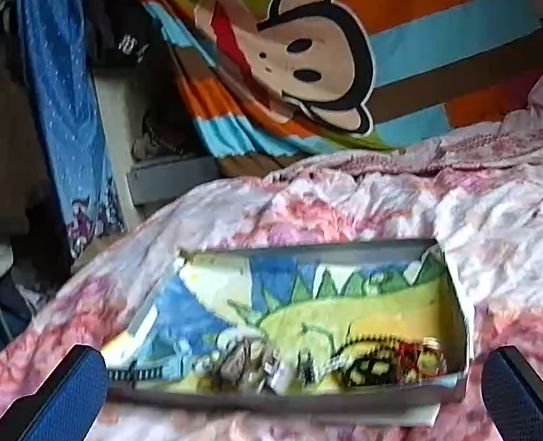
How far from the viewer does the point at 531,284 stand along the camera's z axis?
475 mm

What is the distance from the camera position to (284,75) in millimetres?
1670

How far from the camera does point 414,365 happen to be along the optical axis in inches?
14.78

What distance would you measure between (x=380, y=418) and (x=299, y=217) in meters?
0.473

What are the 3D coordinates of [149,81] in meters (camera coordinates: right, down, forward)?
(-0.499, -0.562, 1.706)

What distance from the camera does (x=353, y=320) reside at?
0.477 m

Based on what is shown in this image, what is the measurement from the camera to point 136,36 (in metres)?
1.430

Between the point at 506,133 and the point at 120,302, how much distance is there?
133.8 centimetres

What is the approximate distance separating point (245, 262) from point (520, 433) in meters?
0.531

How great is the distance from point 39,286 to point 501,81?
6.119 feet

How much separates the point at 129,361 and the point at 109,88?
4.525 feet

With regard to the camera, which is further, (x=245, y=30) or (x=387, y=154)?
(x=245, y=30)

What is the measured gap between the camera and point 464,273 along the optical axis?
1.829 ft

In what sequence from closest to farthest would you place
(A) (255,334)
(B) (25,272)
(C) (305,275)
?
(A) (255,334) → (C) (305,275) → (B) (25,272)

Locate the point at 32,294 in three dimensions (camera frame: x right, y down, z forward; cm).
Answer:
(-79.2, 24.4, 131.2)

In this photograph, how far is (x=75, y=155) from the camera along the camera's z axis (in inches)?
49.48

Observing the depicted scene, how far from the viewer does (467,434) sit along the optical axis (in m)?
0.274

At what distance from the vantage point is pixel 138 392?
1.318 ft

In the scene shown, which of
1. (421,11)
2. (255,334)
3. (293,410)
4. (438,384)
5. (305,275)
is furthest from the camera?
(421,11)

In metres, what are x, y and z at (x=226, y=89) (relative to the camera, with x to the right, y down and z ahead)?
(-0.164, -0.467, 1.543)

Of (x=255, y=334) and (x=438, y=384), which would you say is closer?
(x=438, y=384)

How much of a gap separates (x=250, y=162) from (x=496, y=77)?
100.9 centimetres

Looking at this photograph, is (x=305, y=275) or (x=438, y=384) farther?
(x=305, y=275)
